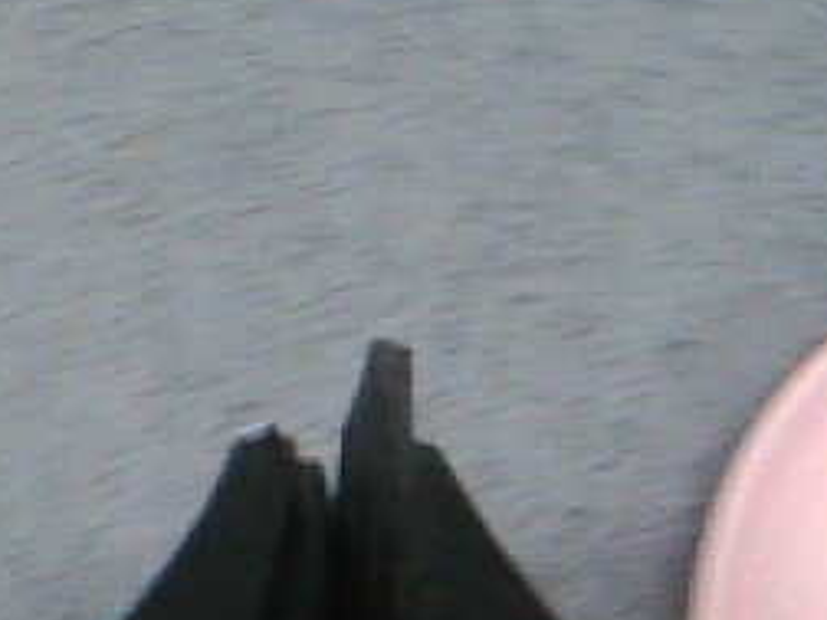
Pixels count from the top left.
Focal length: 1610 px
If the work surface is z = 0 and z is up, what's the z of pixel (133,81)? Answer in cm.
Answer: 0.0cm
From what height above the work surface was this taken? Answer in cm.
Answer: 30.9cm
